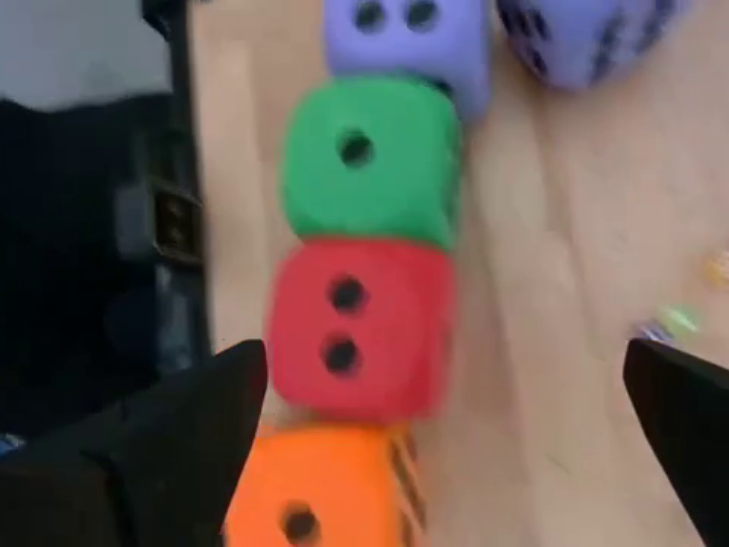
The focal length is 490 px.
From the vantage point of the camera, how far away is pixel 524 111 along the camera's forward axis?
269 mm

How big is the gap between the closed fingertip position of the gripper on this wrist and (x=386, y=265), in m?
0.10

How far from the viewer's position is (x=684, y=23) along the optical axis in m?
0.25

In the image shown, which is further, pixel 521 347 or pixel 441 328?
pixel 521 347

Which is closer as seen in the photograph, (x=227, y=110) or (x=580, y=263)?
(x=580, y=263)

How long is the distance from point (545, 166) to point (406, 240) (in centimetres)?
10.8

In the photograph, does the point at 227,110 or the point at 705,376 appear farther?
the point at 227,110

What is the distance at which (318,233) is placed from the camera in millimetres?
218

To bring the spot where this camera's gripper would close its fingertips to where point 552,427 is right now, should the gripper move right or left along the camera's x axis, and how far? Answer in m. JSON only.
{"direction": "right", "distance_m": 0.080}

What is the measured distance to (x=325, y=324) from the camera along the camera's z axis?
8.18 inches

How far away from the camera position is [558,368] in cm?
24.9

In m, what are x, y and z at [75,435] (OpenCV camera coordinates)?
(-0.038, 0.022, 0.067)

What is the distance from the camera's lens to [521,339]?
25.7 centimetres

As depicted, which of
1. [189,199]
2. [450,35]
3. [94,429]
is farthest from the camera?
[189,199]

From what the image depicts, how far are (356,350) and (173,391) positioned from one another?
0.13 m

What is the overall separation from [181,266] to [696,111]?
29.8 cm

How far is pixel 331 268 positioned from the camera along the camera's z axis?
0.686ft

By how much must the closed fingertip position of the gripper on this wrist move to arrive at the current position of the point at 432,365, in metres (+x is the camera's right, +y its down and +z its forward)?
(0.010, 0.019, 0.092)

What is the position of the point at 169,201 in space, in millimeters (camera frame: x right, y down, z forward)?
(-113, -42, 291)

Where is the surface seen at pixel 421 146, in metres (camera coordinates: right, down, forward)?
(0.024, -0.052, 0.199)

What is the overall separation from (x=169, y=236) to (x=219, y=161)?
0.200ft

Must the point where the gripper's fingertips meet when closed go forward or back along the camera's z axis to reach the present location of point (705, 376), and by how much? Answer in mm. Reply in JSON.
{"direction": "back", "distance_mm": 29}

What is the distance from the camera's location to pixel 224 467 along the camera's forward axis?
0.09m

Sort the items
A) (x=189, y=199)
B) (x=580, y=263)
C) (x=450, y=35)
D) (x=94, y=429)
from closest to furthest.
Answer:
(x=94, y=429) < (x=450, y=35) < (x=580, y=263) < (x=189, y=199)

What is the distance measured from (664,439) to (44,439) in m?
0.10

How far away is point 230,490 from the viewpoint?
0.09 metres

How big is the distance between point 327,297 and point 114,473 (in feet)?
0.49
